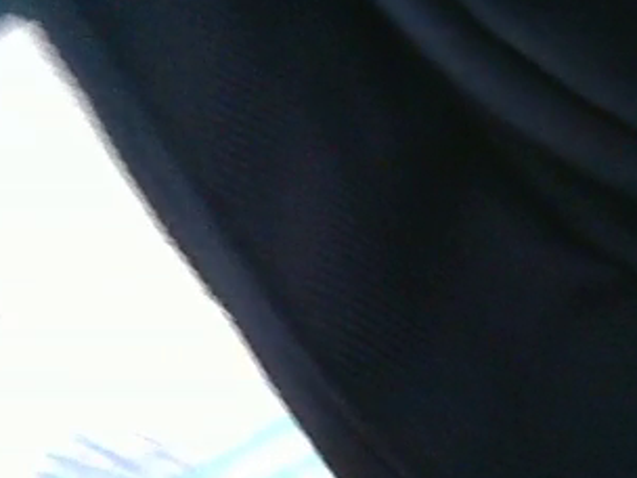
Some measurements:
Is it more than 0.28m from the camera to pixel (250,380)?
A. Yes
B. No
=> B.
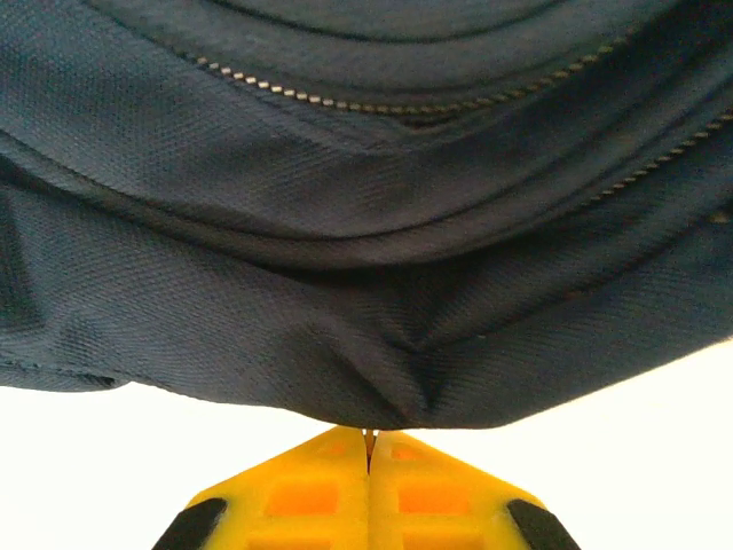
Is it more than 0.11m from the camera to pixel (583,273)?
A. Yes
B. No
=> B.
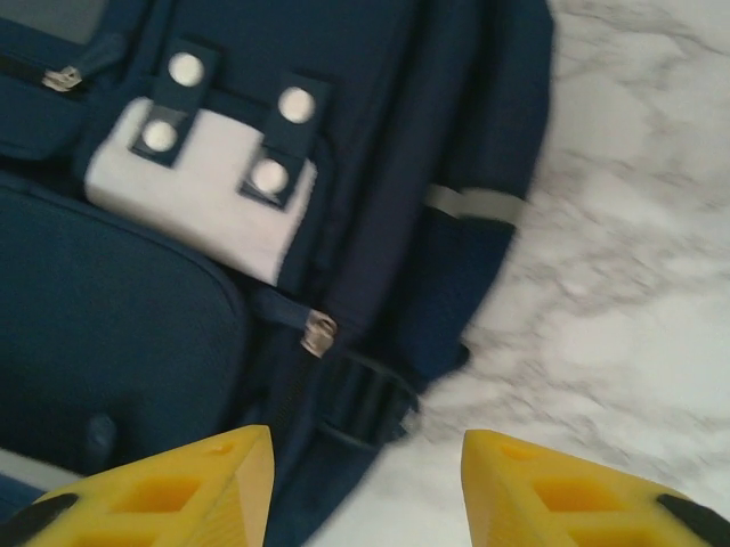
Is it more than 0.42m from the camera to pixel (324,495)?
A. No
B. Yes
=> A.
